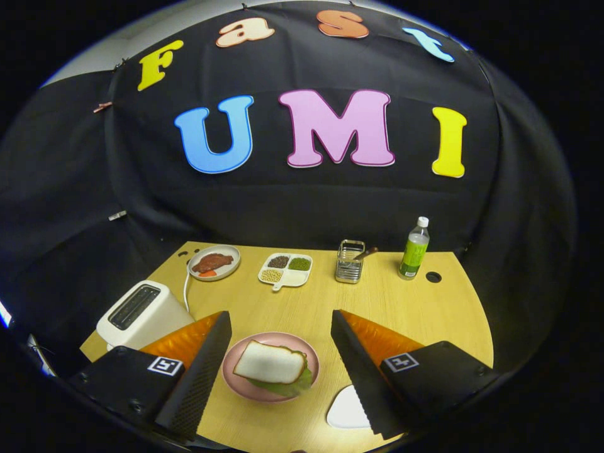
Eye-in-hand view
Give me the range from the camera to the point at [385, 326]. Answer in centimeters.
The depth is 41.0 cm.

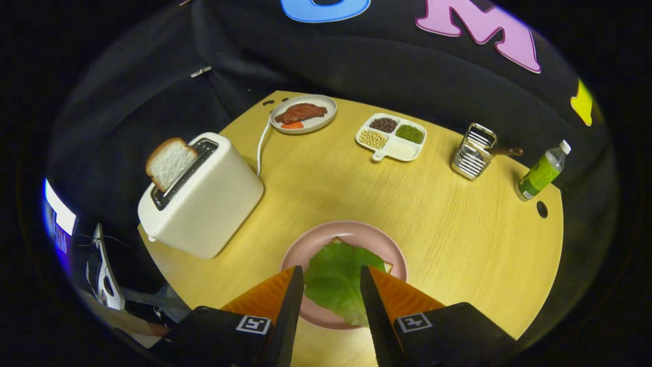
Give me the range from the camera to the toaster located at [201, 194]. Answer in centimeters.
The depth is 25.5 cm.

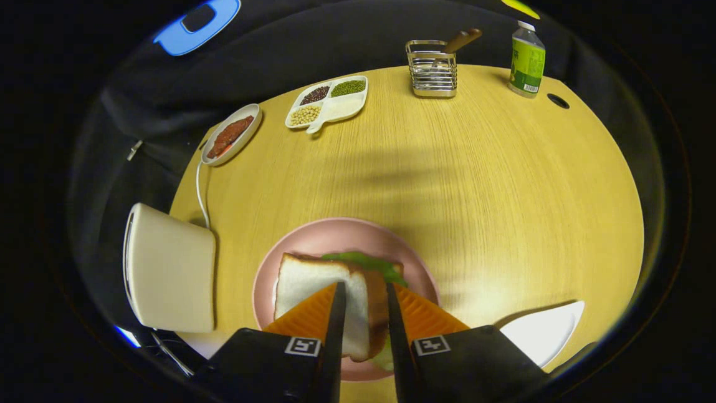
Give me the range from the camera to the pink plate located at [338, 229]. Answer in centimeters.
The depth is 20.5 cm.

